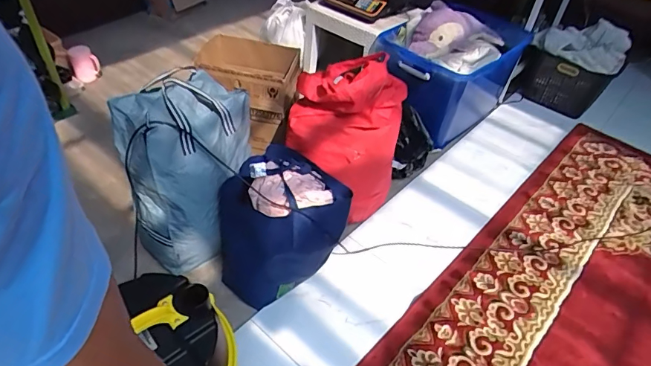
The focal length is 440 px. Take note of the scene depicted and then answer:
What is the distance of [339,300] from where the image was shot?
1.398 metres

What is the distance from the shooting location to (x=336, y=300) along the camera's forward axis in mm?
1398

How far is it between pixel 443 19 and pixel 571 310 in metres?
1.179

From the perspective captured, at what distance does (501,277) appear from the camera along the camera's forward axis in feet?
4.914

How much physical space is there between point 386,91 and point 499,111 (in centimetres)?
102.5

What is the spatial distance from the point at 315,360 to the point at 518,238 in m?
0.874

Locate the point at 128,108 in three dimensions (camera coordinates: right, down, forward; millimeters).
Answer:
(-549, -208, 1216)

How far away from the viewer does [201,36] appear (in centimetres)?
228.4

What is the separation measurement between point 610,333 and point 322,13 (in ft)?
5.307

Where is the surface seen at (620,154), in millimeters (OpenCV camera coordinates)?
(1348, -131, 1993)

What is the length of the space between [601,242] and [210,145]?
4.714 feet

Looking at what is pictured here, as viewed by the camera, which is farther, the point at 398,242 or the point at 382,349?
the point at 398,242

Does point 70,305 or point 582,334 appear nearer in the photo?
point 70,305

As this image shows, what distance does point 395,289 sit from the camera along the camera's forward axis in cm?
147.0

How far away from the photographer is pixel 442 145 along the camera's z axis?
2034 millimetres

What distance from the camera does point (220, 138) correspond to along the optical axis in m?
1.246

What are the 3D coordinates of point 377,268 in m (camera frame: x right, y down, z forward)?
(0.181, 0.297, 1.513)

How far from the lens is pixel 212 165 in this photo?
4.112 feet

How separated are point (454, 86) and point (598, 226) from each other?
2.525 ft

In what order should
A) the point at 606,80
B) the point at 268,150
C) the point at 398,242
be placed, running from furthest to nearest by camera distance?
1. the point at 606,80
2. the point at 398,242
3. the point at 268,150

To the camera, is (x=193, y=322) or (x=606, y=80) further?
(x=606, y=80)

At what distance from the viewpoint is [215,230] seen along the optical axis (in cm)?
132.8

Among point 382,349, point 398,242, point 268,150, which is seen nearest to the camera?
point 382,349
